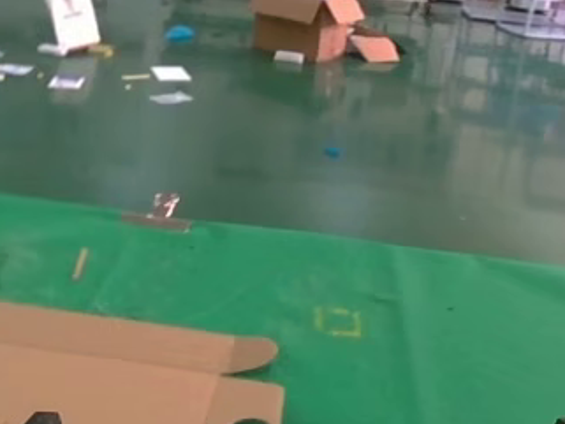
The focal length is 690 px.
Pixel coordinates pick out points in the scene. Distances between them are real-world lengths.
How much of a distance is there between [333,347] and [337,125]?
3100 millimetres

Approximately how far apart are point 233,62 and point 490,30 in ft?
9.445

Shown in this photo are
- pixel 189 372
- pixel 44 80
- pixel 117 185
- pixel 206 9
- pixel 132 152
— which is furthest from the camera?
pixel 206 9

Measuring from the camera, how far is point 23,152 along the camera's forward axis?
9.360 ft

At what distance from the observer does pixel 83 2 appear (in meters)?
4.062

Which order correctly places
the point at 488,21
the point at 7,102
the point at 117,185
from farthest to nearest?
the point at 488,21 > the point at 7,102 > the point at 117,185

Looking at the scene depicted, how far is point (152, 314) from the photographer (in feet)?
1.917

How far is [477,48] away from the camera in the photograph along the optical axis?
553.2 cm

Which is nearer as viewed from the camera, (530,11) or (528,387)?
(528,387)

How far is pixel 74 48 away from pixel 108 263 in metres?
3.846

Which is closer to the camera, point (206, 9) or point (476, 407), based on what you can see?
point (476, 407)

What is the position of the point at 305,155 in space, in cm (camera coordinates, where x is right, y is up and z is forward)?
(10.4, 26.6, 321.0)

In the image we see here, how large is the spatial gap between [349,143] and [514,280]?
9.036ft

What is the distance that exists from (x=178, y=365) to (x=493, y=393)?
0.238 m

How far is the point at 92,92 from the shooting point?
362.3cm

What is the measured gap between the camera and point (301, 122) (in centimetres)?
360.3

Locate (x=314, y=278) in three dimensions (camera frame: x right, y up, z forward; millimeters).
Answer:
(29, -62, 663)

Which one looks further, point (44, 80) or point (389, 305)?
point (44, 80)

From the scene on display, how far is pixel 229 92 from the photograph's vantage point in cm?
390.5

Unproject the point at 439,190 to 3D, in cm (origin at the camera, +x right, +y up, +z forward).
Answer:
(68.3, 9.7, 304.6)

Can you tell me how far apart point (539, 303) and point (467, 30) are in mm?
5830

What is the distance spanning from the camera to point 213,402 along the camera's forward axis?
476 millimetres

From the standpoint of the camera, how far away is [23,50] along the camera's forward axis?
163.93 inches
